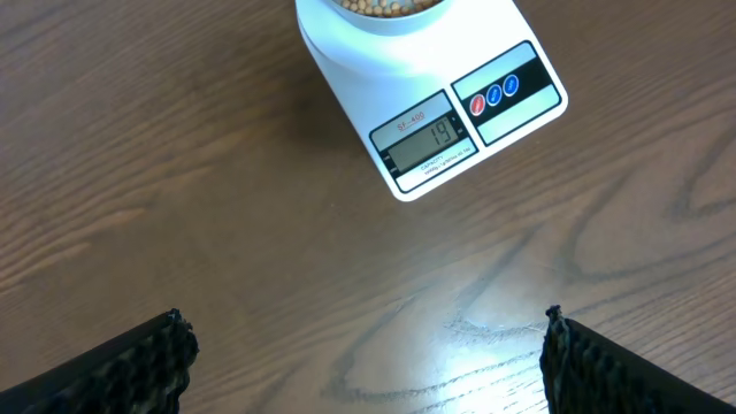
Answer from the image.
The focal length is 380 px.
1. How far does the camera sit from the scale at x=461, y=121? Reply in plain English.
The camera sees the scale at x=461, y=121 at a depth of 0.283m.
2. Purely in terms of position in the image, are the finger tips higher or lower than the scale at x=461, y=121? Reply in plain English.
In the image, the finger tips appear lower than the scale at x=461, y=121.
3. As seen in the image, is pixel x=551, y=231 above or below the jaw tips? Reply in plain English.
In the image, pixel x=551, y=231 is above the jaw tips.
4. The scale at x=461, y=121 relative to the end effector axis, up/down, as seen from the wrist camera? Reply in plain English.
Seen from the wrist camera, the scale at x=461, y=121 sits off the gripper axis vertically, at 0.007m up.
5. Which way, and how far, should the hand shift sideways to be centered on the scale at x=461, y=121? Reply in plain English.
The off-center distance of the scale at x=461, y=121 from the gripper centerline is 0.069m right.
